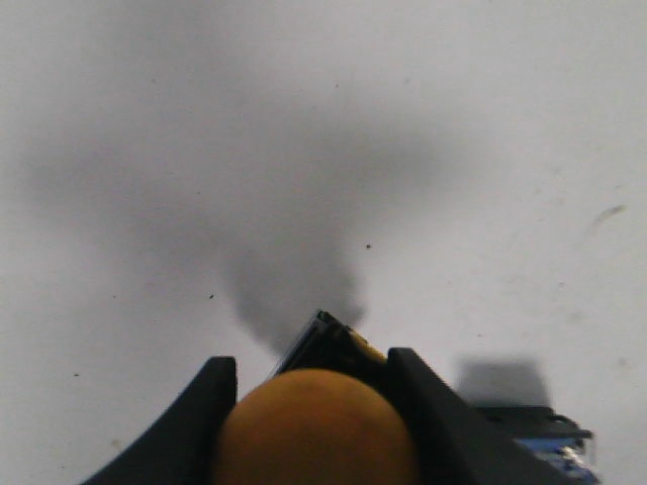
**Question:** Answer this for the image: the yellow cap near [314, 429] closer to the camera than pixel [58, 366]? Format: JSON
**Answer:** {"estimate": true}

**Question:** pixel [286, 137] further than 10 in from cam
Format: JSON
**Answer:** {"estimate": false}

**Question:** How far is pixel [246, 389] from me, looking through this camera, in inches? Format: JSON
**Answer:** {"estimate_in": 7.0}

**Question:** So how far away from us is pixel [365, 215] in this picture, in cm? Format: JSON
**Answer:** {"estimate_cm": 17.5}

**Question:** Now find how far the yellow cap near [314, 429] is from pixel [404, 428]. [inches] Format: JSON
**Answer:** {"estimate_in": 0.7}

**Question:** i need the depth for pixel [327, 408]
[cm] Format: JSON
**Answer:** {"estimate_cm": 8.3}

